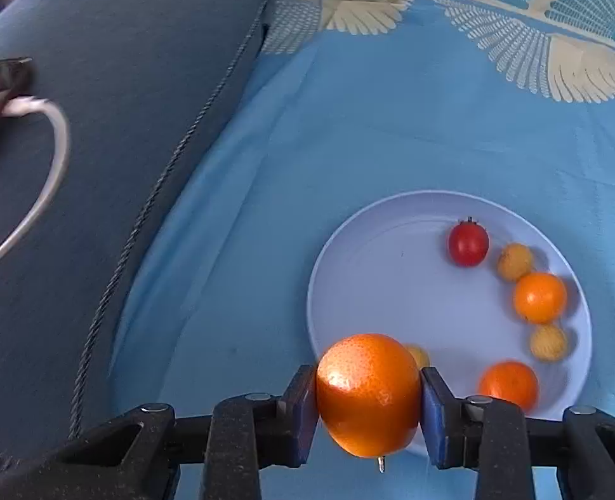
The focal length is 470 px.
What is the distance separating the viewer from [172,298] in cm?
33.1

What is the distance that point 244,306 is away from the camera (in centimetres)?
32.8

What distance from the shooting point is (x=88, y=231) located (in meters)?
0.266

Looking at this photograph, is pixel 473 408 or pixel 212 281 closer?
pixel 473 408

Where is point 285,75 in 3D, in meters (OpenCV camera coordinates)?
(-0.025, -0.169, 0.441)

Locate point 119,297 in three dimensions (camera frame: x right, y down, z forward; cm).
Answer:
(-13.1, 3.1, 30.8)

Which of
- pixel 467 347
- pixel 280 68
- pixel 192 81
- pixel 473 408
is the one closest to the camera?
pixel 473 408

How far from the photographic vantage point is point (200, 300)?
1.087ft

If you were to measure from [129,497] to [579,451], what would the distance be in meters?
0.079

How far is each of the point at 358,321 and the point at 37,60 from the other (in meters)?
0.274

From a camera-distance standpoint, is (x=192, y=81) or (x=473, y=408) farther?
(x=192, y=81)

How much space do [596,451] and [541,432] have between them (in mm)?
17

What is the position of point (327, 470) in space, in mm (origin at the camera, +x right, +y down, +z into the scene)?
(9, 134, 266)

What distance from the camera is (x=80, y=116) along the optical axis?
0.837 feet

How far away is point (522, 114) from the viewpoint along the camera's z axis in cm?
43.0

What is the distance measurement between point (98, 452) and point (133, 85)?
27.7 centimetres

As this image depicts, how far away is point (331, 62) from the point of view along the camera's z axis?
463 mm

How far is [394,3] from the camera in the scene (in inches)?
20.04

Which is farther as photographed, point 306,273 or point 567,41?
point 567,41

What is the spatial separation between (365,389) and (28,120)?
222mm

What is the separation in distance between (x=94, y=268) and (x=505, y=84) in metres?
0.427

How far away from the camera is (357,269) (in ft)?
1.079

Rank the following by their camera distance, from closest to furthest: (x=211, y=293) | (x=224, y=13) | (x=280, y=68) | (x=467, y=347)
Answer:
(x=467, y=347) < (x=211, y=293) < (x=224, y=13) < (x=280, y=68)
